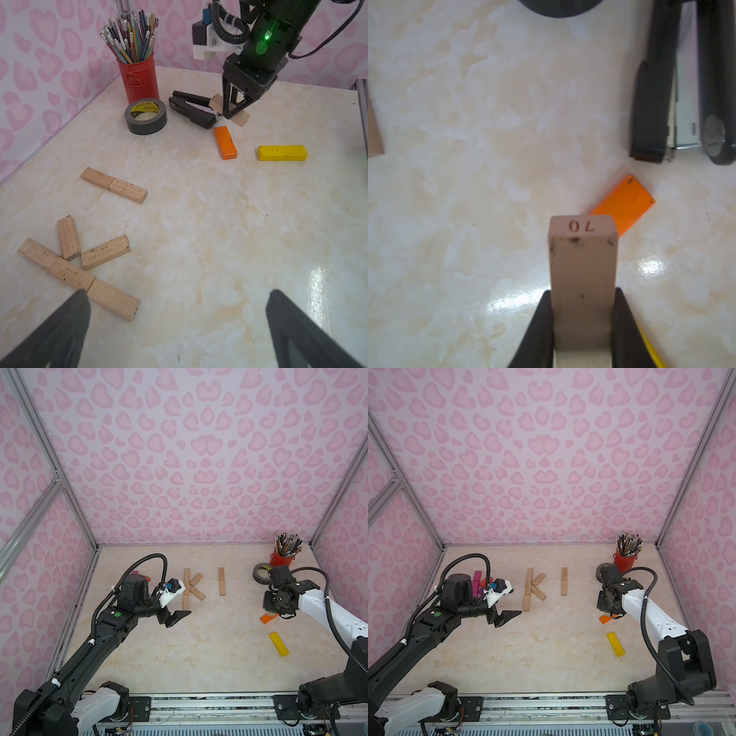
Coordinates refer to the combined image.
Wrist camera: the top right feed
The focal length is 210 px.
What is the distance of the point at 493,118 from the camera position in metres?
0.186

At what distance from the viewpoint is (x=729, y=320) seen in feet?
0.542

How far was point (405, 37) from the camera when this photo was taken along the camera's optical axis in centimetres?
19.3

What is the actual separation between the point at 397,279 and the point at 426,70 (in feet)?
0.606

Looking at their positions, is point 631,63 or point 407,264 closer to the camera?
point 631,63

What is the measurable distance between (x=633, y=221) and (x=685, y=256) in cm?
6.0

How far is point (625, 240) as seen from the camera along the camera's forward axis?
0.174 m

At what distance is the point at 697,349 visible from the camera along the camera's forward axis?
17.3 cm

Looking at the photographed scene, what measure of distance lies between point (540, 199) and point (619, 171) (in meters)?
0.072

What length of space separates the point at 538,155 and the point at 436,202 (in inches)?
4.07

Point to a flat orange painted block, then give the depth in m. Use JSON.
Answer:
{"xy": [629, 201], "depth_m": 0.158}

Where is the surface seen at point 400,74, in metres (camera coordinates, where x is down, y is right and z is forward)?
(-0.089, -0.130, 0.197)

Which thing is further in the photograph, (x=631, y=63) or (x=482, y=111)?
(x=482, y=111)

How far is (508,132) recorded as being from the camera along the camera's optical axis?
0.185m

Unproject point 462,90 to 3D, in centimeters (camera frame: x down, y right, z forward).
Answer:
(-7.5, -7.6, 18.9)

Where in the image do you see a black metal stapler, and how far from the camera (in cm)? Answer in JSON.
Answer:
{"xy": [688, 95], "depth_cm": 13.4}

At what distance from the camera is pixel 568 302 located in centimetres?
7.4

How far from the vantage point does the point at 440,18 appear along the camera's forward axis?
185 mm
